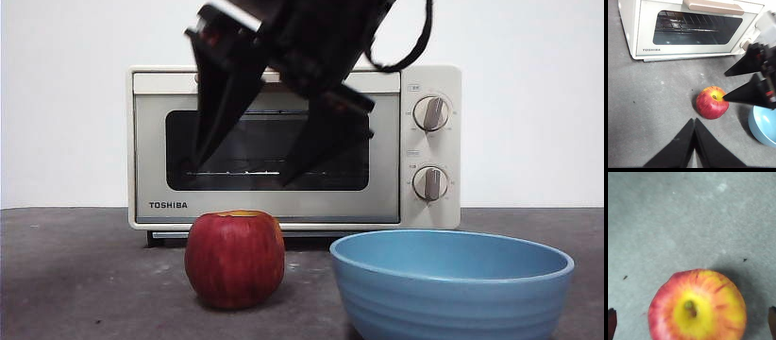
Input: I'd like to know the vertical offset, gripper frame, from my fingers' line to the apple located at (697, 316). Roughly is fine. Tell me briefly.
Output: Just 2 centimeters down.
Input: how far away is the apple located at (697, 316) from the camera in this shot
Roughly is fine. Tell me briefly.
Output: Approximately 15 centimeters.
